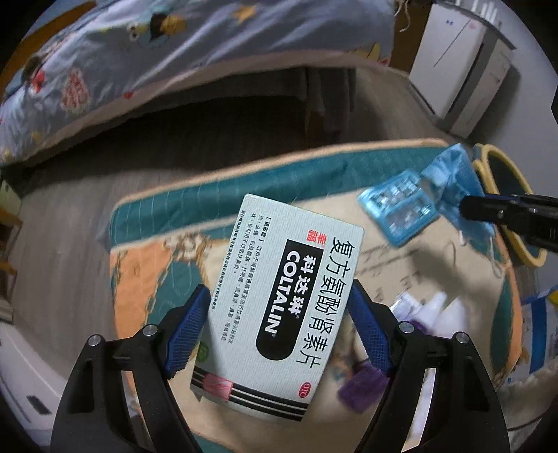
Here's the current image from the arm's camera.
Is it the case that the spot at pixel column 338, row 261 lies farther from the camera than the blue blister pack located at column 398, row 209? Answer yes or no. no
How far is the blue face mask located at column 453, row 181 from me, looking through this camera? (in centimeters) 11.0
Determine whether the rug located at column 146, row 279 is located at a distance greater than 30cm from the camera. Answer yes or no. no
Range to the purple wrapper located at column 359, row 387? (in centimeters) 12.0
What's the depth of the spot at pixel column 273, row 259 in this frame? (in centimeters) 10.9
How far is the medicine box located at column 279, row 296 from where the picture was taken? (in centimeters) 10.5
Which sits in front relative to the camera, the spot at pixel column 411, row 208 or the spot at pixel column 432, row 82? spot at pixel column 411, row 208
